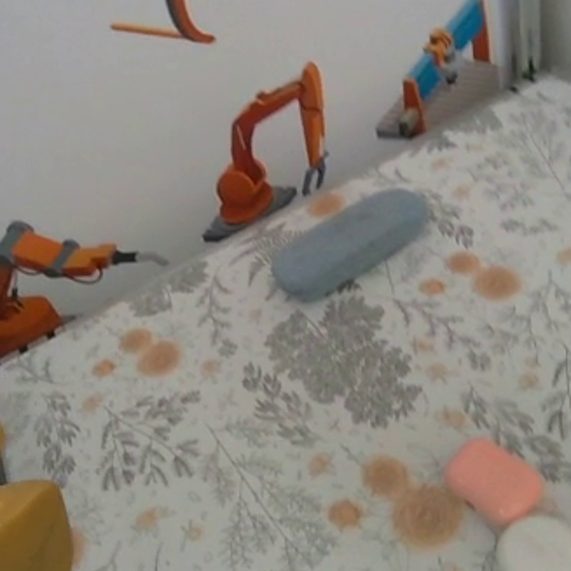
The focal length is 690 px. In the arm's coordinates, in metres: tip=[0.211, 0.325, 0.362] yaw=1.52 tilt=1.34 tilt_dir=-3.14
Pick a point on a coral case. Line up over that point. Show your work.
Coral case: at (493, 479)
Going straight down, the gripper lands: below the picture
Offset right in the picture ≈ 0.041 m
Offset up in the picture ≈ 0.201 m
Picture right, in the arm's axes = (cos(yaw), sin(yaw)) = (cos(1.52), sin(1.52)) = (0.051, 0.999)
Picture up, in the arm's axes = (-sin(yaw), cos(yaw)) = (-0.999, 0.051)
Move = offset right × picture right + offset up × picture up = 0.041 × (0.051, 0.999) + 0.201 × (-0.999, 0.051) = (-0.199, 0.051) m
New position = tip + move = (0.211, 0.325) + (-0.199, 0.051) = (0.012, 0.376) m
Distance to move = √((-0.199)² + 0.051²) = 0.205 m
Lined up to begin with (within 0.02 m)? 0.205 ≥ 0.02, so no
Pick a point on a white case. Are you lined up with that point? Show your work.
White case: at (535, 556)
Going straight down, the gripper lands: below the picture
Offset right in the picture ≈ 0.056 m
Offset up in the picture ≈ 0.149 m
Picture right, in the arm's axes = (cos(yaw), sin(yaw)) = (cos(1.52), sin(1.52)) = (0.051, 0.999)
Picture up, in the arm's axes = (-sin(yaw), cos(yaw)) = (-0.999, 0.051)
Move = offset right × picture right + offset up × picture up = 0.056 × (0.051, 0.999) + 0.149 × (-0.999, 0.051) = (-0.146, 0.064) m
New position = tip + move = (0.211, 0.325) + (-0.146, 0.064) = (0.065, 0.389) m
Distance to move = √((-0.146)² + 0.064²) = 0.159 m
Lined up (within 0.02 m)? 0.159 ≥ 0.02, so no
